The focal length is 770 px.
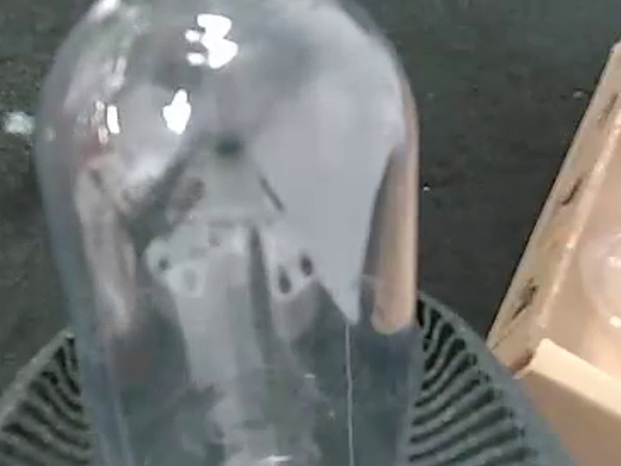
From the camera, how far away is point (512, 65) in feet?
0.77

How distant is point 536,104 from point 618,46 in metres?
0.03

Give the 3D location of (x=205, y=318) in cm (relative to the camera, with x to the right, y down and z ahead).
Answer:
(-1.7, 1.4, 12.5)

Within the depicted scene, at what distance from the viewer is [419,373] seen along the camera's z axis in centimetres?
13.9

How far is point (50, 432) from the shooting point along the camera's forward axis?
0.12 metres

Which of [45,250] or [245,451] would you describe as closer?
[245,451]

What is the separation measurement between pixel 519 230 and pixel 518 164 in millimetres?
21

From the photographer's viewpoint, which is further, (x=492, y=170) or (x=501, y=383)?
(x=492, y=170)

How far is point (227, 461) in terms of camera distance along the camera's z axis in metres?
0.13

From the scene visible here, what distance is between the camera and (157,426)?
127 millimetres

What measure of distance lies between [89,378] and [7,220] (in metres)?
0.08

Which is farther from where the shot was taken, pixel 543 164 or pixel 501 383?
pixel 543 164

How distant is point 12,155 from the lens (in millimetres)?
206

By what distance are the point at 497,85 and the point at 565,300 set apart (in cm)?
6.8

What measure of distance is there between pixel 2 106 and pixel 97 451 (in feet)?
0.41

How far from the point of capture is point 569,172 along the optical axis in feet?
0.68

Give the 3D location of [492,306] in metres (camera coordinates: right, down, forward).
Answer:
(0.047, 0.019, 0.203)

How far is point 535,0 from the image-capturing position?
9.74 inches

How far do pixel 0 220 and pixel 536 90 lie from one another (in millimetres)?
157

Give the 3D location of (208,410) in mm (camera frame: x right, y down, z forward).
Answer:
(-17, 29, 126)

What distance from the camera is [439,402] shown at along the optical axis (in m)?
0.13
